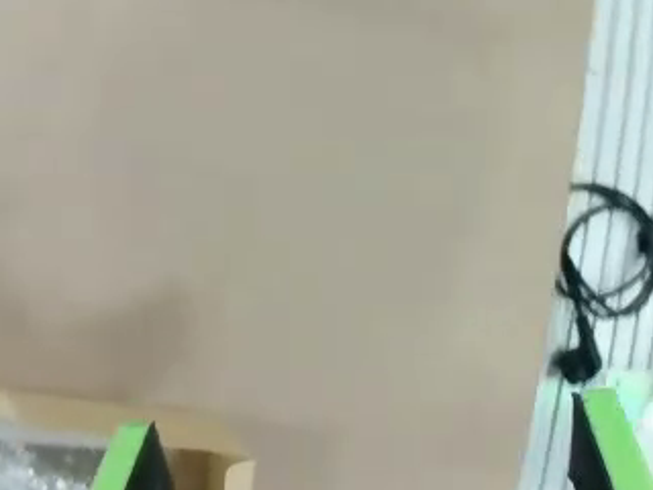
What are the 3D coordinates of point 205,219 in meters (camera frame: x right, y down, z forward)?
(-0.068, -0.014, 0.412)

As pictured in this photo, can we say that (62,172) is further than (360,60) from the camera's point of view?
No

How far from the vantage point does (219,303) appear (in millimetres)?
417

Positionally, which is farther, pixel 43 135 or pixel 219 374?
pixel 219 374

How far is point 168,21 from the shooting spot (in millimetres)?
398

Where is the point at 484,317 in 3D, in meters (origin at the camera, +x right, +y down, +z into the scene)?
(0.105, 0.048, 0.483)

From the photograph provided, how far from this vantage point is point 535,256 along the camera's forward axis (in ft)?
1.63

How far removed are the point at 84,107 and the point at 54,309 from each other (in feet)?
0.36

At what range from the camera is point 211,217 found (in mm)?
413

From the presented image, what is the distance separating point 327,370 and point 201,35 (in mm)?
210

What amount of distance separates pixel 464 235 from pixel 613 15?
14.78 inches

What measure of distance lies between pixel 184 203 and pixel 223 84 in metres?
0.07

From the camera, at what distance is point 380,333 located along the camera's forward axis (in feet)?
1.50

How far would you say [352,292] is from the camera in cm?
44.7

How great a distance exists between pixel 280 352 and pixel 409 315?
87mm

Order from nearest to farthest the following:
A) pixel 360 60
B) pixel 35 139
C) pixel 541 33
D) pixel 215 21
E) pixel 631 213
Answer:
1. pixel 35 139
2. pixel 215 21
3. pixel 360 60
4. pixel 541 33
5. pixel 631 213

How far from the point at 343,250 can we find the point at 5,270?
0.20 m

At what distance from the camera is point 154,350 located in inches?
15.88

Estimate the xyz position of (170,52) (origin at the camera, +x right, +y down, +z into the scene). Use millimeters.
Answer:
(-88, -107, 400)

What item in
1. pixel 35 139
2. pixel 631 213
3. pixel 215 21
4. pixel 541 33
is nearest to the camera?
pixel 35 139

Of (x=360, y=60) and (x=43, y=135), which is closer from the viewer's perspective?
(x=43, y=135)

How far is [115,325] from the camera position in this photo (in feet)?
1.30

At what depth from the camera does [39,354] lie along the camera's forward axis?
38.0cm
